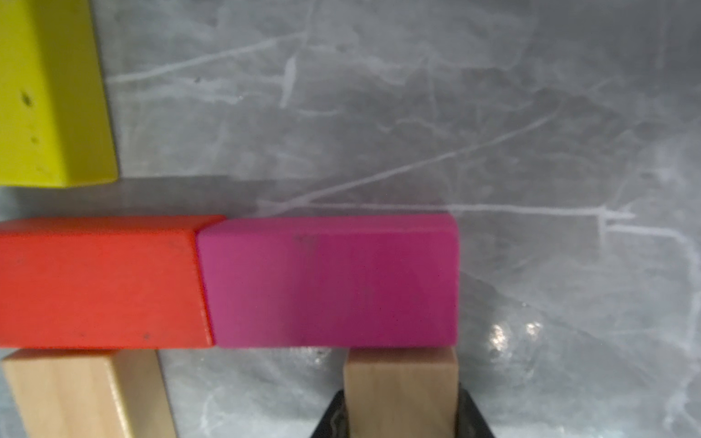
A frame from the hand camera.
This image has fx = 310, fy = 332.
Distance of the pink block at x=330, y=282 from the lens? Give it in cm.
About 7.3 centimeters from the camera.

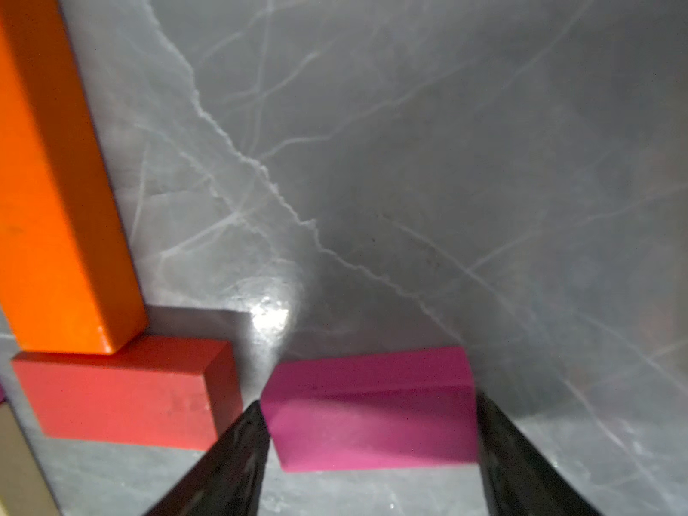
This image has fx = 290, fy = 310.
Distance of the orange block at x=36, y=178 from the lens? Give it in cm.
About 7.1 centimeters from the camera.

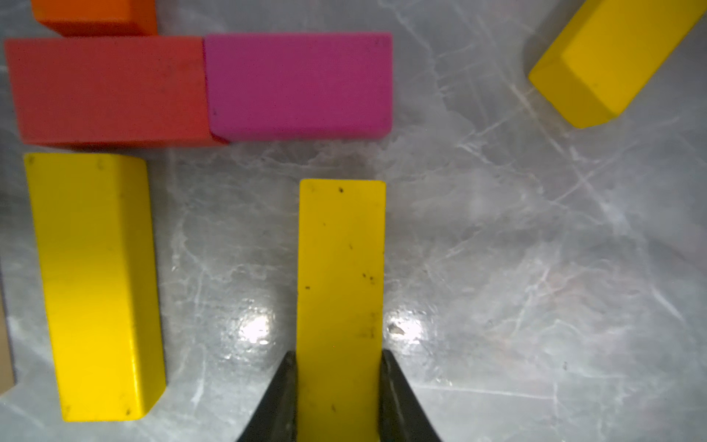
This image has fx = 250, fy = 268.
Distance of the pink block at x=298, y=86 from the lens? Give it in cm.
About 8.1 centimeters from the camera.

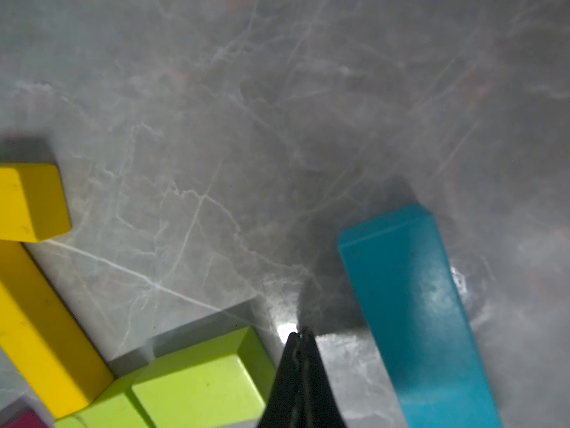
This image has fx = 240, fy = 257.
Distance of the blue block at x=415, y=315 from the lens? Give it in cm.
About 7.4 centimeters from the camera.

